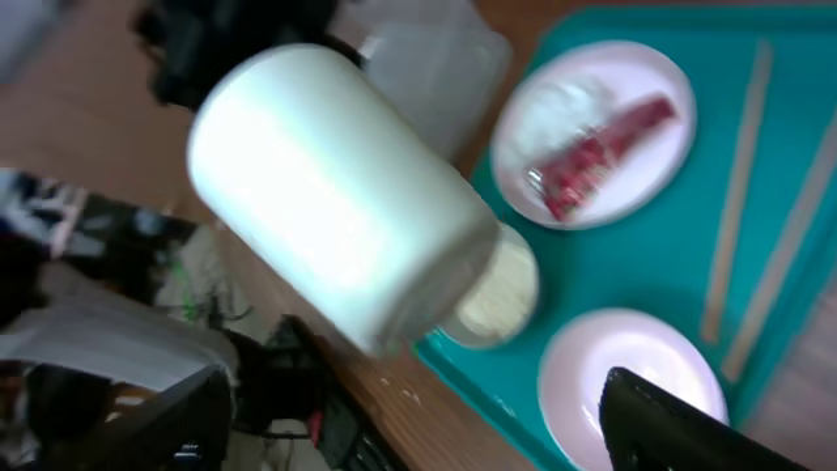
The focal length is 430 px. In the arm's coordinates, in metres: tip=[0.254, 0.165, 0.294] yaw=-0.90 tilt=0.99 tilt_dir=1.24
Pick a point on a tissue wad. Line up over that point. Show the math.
Tissue wad: pixel (555, 105)
Spot straight below the gripper: (671, 391)
Error right in the image ≈ -0.054 m
Error up in the image ≈ 0.270 m
Image right, in the arm's axes = (cos(yaw), sin(yaw)) = (cos(-0.90), sin(-0.90)) = (0.622, -0.783)
Image up, in the arm's axes = (-sin(yaw), cos(yaw)) = (0.783, 0.622)
Move = error right × image right + error up × image up = -0.054 × (0.622, -0.783) + 0.270 × (0.783, 0.622) = (0.178, 0.210) m
New position = tip + move = (0.254, 0.165) + (0.178, 0.210) = (0.432, 0.375) m
Distance to move = √(0.178² + 0.210²) = 0.275 m
Lined up before the move (within 0.02 m)? 0.275 ≥ 0.02, so no
